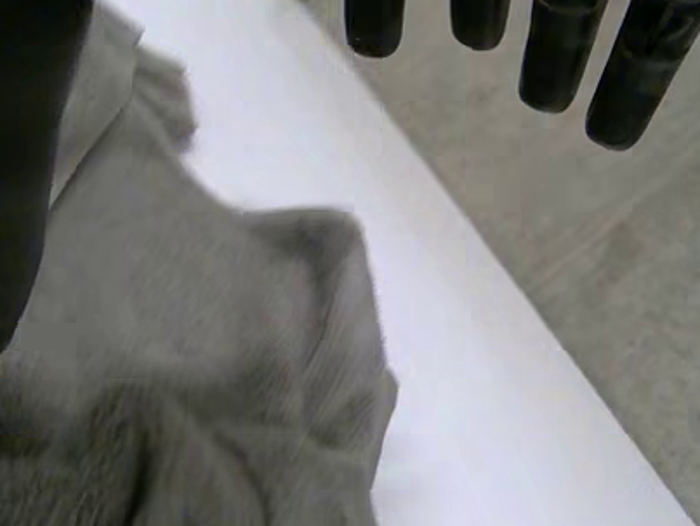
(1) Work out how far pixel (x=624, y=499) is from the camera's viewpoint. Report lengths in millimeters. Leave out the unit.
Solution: 536
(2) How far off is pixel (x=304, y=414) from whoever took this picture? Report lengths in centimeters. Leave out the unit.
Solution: 27.7
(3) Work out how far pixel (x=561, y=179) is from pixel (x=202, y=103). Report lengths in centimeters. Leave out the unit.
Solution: 39.3
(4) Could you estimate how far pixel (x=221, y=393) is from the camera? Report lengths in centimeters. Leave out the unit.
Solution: 27.3
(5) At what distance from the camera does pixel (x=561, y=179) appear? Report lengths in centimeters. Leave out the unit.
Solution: 72.2
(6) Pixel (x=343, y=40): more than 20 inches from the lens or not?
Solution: yes
